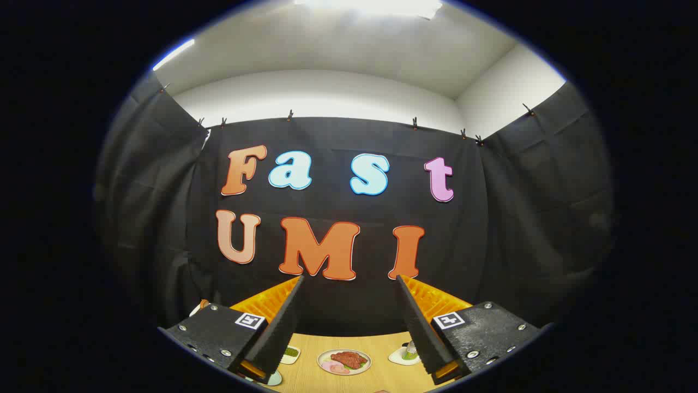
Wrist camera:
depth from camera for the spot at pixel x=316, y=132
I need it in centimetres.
88.4 cm

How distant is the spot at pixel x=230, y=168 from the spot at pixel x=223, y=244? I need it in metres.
0.486 m

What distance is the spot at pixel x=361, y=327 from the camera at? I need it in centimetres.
70.9 cm

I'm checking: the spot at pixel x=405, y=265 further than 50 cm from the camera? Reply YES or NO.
YES

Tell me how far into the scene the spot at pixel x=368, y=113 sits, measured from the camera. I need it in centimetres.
148.2 cm

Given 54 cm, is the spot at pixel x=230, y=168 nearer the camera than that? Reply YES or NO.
NO

